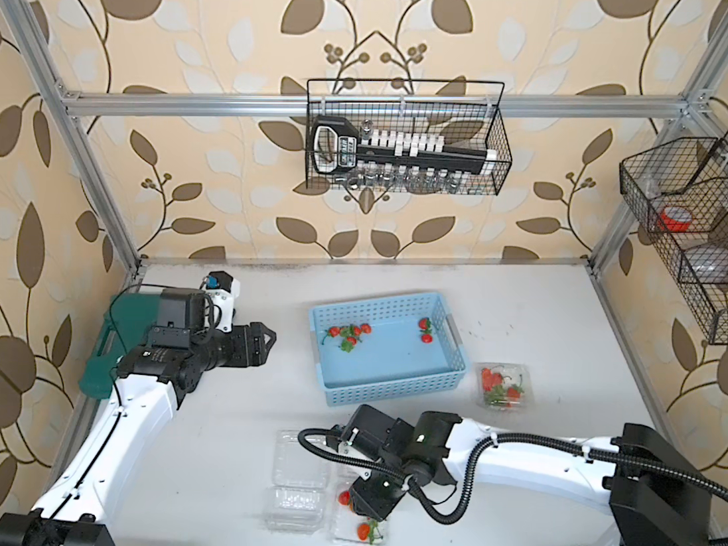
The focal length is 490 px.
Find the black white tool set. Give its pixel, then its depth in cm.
(372, 160), 88.0 cm
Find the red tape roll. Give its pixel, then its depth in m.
(676, 219), 0.828 m
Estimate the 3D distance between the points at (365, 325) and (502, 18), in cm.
63.1
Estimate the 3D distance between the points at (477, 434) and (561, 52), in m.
0.72
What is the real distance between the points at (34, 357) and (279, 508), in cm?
52.5
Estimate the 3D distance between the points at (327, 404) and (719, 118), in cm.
89.7
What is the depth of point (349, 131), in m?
0.82
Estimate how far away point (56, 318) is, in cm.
97.5
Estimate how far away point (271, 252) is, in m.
1.25
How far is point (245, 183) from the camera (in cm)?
109.8
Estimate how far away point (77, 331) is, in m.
1.02
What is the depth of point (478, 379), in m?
1.00
